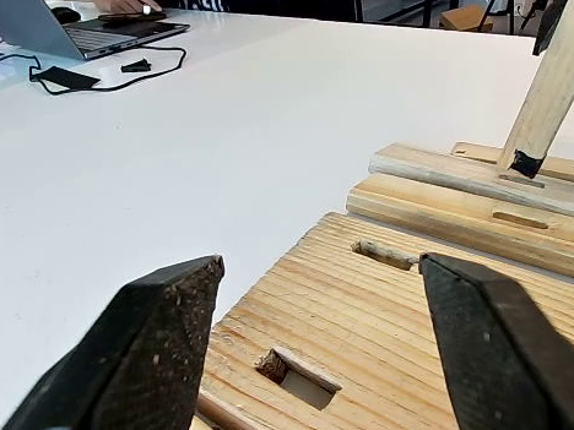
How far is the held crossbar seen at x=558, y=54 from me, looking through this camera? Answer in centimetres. 21.0
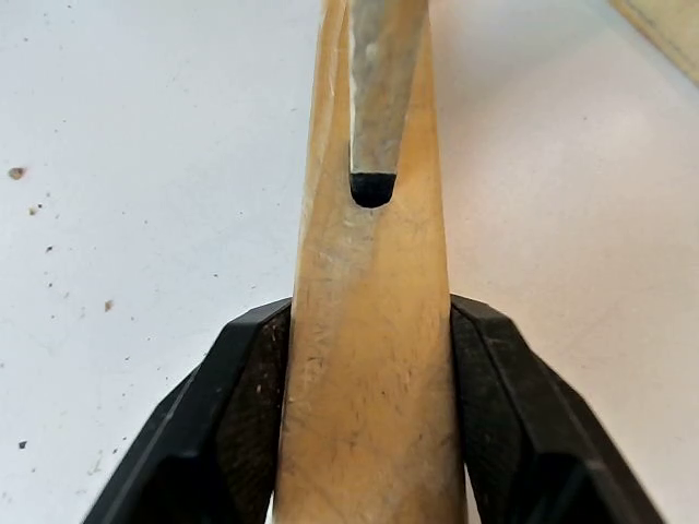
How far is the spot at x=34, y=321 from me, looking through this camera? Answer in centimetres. 11.0
